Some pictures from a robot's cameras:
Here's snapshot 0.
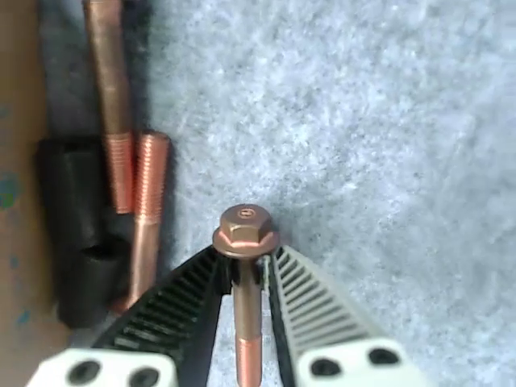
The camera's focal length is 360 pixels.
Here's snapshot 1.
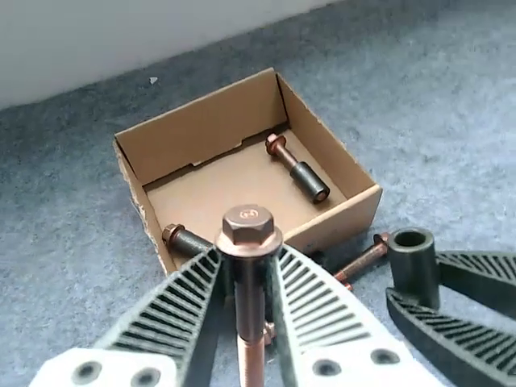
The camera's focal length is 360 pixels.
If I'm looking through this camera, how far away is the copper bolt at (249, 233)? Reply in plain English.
About 11.4 centimetres from the camera.
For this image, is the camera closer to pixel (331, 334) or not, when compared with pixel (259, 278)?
Yes.
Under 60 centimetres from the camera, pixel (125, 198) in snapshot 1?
Yes.
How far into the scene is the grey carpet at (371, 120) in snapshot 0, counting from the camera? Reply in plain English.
Estimated at 11.1 centimetres.
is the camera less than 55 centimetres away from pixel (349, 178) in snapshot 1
Yes.
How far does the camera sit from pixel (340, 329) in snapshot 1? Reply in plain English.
Roughly 8.6 centimetres from the viewpoint.
